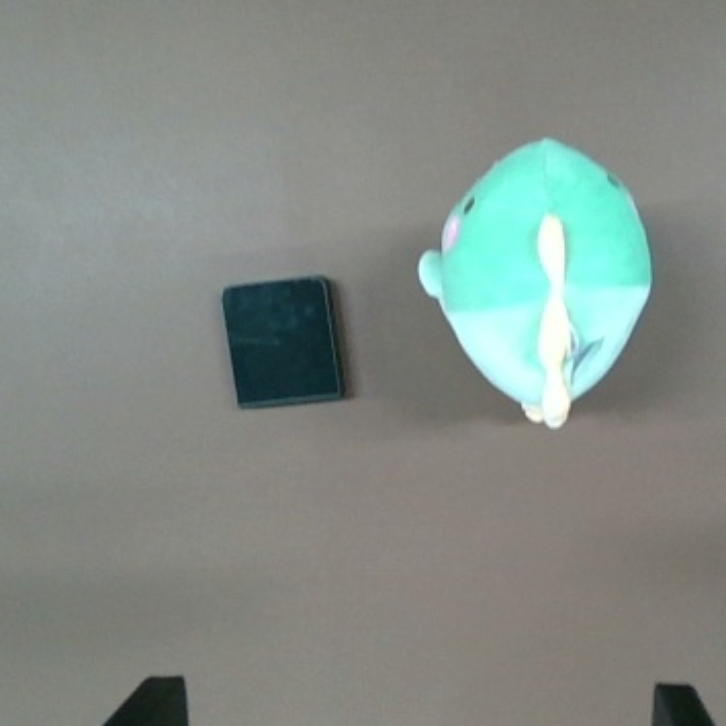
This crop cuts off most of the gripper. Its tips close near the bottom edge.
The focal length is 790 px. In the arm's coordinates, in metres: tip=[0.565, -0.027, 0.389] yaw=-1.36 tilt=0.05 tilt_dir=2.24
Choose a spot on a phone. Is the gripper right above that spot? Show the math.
Phone: pixel (281, 344)
Going straight down, the gripper lands at: (481, 423)
Offset right in the image ≈ -0.136 m
Offset up in the image ≈ 0.056 m
Image right, in the arm's axes = (cos(yaw), sin(yaw)) = (cos(-1.36), sin(-1.36)) = (0.209, -0.978)
Image up, in the arm's axes = (-sin(yaw), cos(yaw)) = (0.978, 0.209)
Move = offset right × image right + offset up × image up = -0.136 × (0.209, -0.978) + 0.056 × (0.978, 0.209) = (0.026, 0.145) m
New position = tip + move = (0.565, -0.027) + (0.026, 0.145) = (0.591, 0.118) m
Length of the move = √(0.026² + 0.145²) = 0.147 m
Lined up (within 0.02 m)? 0.147 ≥ 0.02, so no
